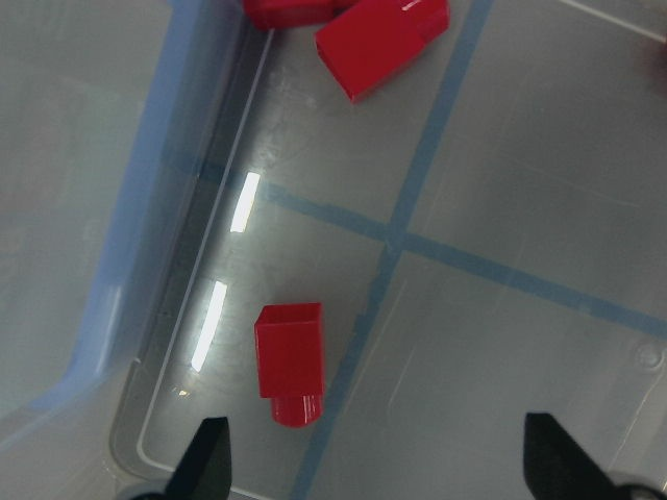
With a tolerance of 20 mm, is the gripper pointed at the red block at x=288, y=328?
No.
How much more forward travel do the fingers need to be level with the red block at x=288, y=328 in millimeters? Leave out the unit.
62
